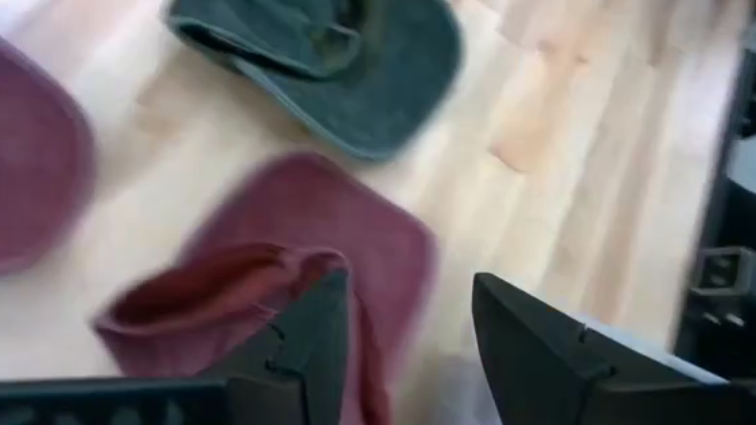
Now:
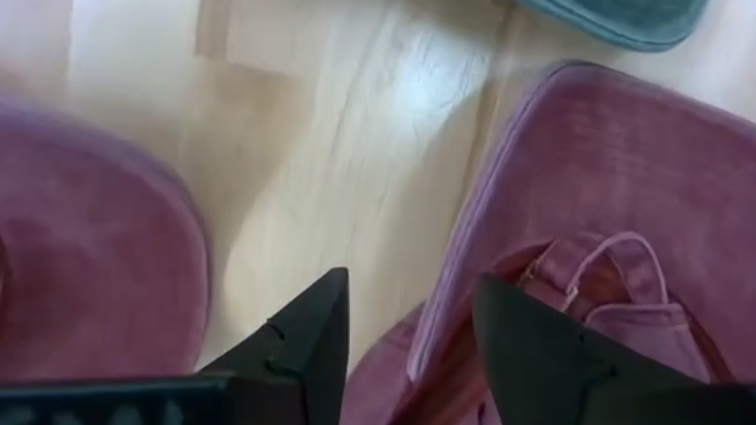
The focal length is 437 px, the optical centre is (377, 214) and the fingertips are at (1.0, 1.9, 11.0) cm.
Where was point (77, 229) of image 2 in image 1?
[13, 151]
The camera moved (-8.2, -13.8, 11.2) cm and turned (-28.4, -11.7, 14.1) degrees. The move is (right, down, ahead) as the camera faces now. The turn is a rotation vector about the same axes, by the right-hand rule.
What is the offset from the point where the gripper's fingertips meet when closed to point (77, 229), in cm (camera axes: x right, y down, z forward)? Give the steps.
In image 1: (13, 151)
Lens distortion: small
Without the rotation = (13, 151) rotated by (28.4, 11.7, -14.1) degrees = (74, 13)
Shift in y = 13 - 229 = -216 px
Pixels from centre = 13 - 214 = -201 px
Depth = (focal length · move down - pixels from centre · move ahead) / shift = (437 · (-13.8) - (-201) · 11.2) / (-216) = (-6030.6 - (-2251.2)) / (-216) = -3779.4 / (-216) = 17.5 cm
Right of the camera ≈ -12.2 cm
Down from the camera ≈ 0.6 cm
Offset = (right, down, depth) - fingertips = (-12.2, 0.6, 17.5) - (1.0, 1.9, 11.0) = (-13.2, -1.3, 6.5) cm
Would the fingertips close on that exact spot? no
